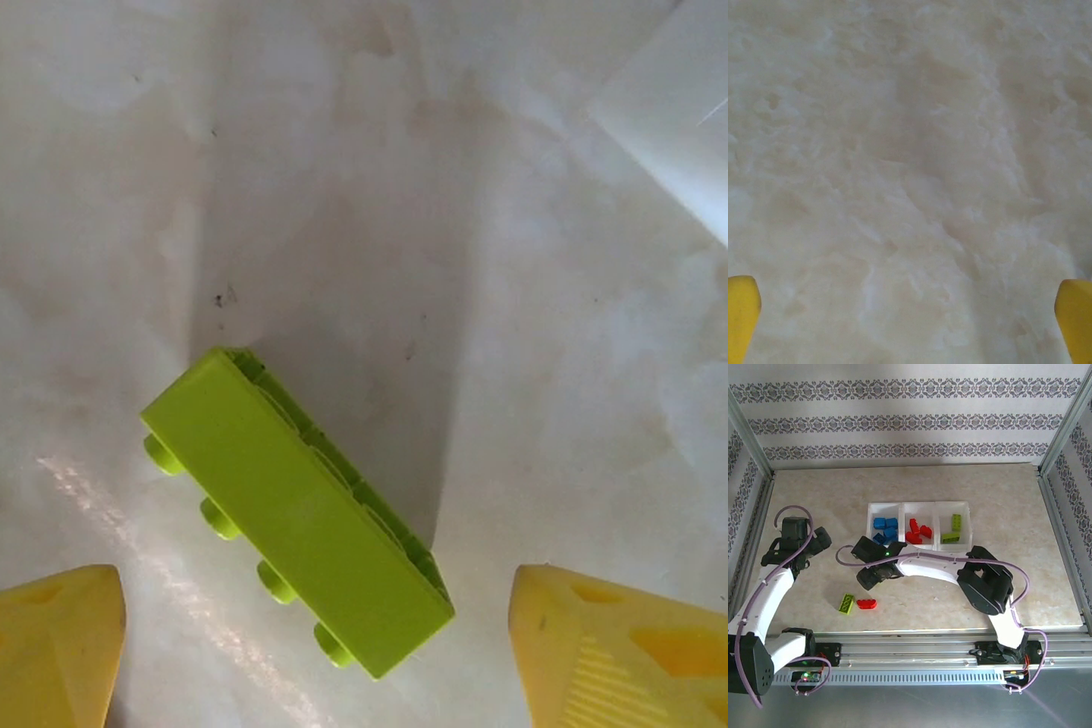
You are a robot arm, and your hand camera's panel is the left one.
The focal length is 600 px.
tool-frame up/down offset to the lime green lego at column 296, row 509 = Up by 5 mm
jaw tips to the lime green lego at column 296, row 509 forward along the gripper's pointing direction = 15 mm
sideways offset of the lime green lego at column 296, row 509 from fingertips = Left by 4 mm
